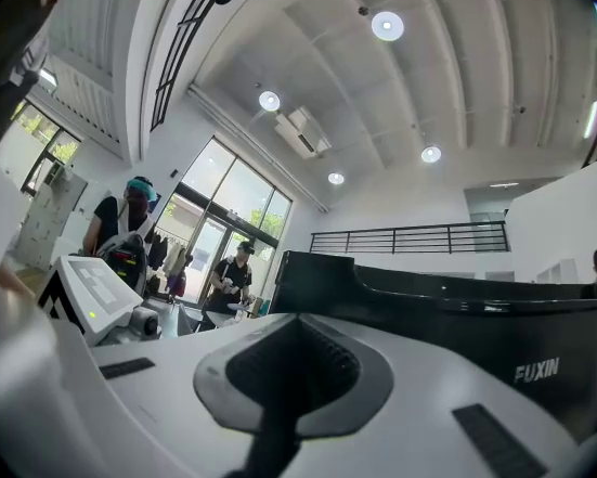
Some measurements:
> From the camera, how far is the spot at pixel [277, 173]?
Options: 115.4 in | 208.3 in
208.3 in
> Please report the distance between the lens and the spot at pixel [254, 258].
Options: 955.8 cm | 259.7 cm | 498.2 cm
498.2 cm
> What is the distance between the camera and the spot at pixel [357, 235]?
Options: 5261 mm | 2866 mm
5261 mm
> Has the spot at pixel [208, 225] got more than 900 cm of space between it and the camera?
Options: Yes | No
No
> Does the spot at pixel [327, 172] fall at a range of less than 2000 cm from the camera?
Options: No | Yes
Yes
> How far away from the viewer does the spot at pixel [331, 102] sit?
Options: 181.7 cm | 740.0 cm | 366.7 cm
366.7 cm
